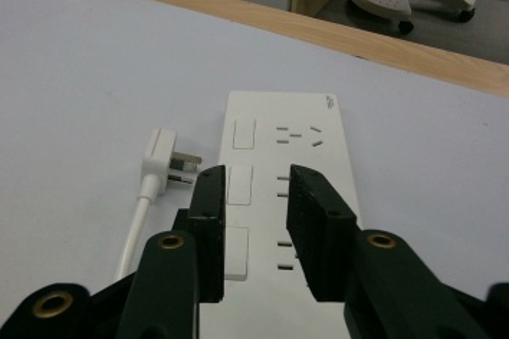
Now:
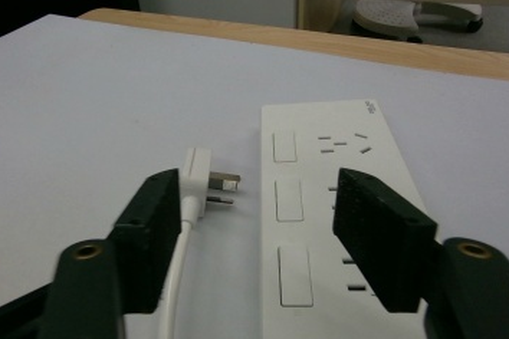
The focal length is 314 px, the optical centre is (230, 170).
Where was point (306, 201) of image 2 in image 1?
[256, 188]
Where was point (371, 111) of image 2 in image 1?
[330, 106]
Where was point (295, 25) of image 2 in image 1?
[289, 0]
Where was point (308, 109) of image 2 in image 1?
[272, 99]
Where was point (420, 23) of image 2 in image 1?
[414, 7]
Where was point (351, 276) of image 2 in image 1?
[282, 257]
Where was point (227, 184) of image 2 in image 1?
[187, 166]
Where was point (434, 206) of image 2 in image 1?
[372, 198]
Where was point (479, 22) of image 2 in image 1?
[471, 12]
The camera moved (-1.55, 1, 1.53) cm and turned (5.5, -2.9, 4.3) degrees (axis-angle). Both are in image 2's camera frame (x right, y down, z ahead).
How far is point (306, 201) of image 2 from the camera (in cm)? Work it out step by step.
Match in image 1: (256, 188)
Lens distortion: small
With the camera's turn undone = (256, 188) rotated by (-5.5, 2.9, -4.3) degrees = (275, 216)
Shift in x = 275 - 306 = -31 px
Pixels from centre = 275 - 230 = 45 px
Depth = (focal length * move right - pixels from centre * move ahead) / shift = (314 * (-1.55) - 45 * 1.53) / (-31) = (-486.7 - 68.85) / (-31) = -555.55 / (-31) = 17.9 cm
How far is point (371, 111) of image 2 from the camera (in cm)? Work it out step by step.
Match in image 1: (330, 106)
Lens distortion: small
With the camera's turn undone = (330, 106) rotated by (-5.5, 2.9, -4.3) degrees = (342, 128)
Shift in x = 342 - 371 = -29 px
Pixels from centre = 342 - 230 = 112 px
Depth = (focal length * move right - pixels from centre * move ahead) / shift = (314 * (-1.55) - 112 * 1.53) / (-29) = (-486.7 - 171.36) / (-29) = -658.06 / (-29) = 22.7 cm
